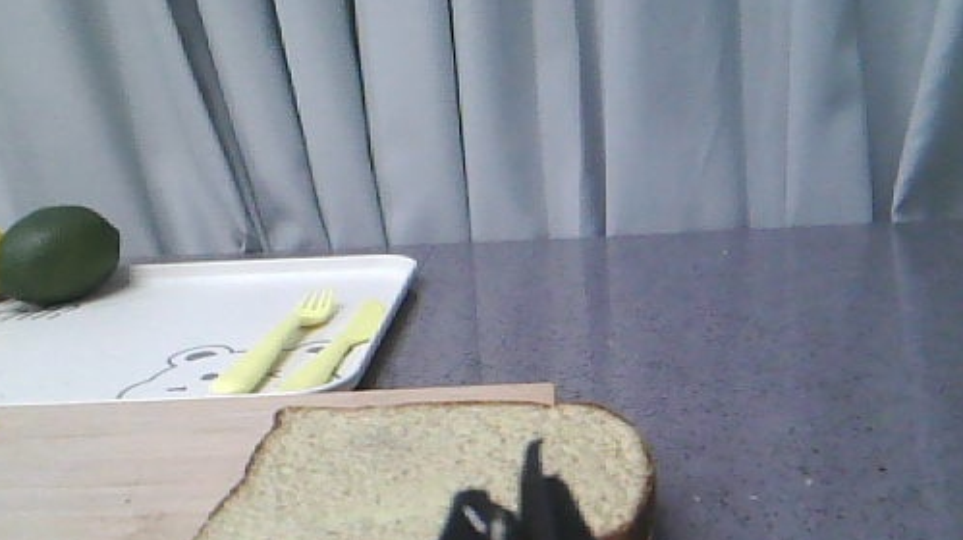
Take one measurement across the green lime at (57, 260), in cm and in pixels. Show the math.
True size ≈ 6.6 cm
Edges: (57, 207), (57, 301)
Size in pixels = 301 − 207 = 94 px
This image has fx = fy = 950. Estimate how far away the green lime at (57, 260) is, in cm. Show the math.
Depth = focal length × true size ÷ size in pixels = 950 × 6.6 ÷ 94 = 66.7 cm
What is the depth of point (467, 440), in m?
0.34
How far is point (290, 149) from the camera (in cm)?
77.9
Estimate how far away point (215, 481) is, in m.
0.37
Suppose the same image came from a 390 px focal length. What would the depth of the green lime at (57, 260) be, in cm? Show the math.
Depth = focal length × true size ÷ size in pixels = 390 × 6.6 ÷ 94 = 27.4 cm
